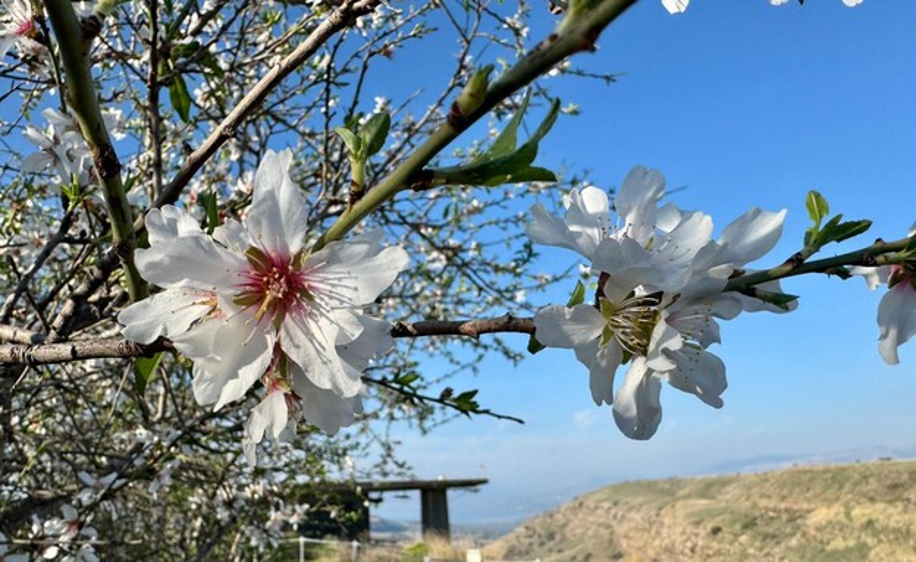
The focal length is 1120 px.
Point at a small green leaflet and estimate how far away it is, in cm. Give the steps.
Pixel: (504, 156)
Edge pixels: (439, 184), (558, 113)
Size in the image = √((558 − 439)² + (184 − 113)²) = 139 px
True size ≈ 2.1 cm
Depth = focal length × true size ÷ size in the image = 1120 × 2.1 ÷ 139 = 16.9 cm
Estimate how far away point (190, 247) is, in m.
0.197
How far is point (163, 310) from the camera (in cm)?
20.4
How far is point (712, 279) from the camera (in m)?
0.199
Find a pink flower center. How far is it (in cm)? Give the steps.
Pixel: (273, 286)
Edge pixels: (245, 254), (300, 307)
Size in the image = √((300 − 245)² + (307 − 254)²) = 76 px
True size ≈ 1.4 cm
Depth = focal length × true size ÷ size in the image = 1120 × 1.4 ÷ 76 = 20.6 cm
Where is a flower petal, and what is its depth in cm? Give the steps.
Pixel: (278, 207)
Edge pixels: (272, 151), (281, 254)
Size in the image = √((281 − 272)² + (254 − 151)²) = 103 px
True size ≈ 1.9 cm
Depth = focal length × true size ÷ size in the image = 1120 × 1.9 ÷ 103 = 20.7 cm
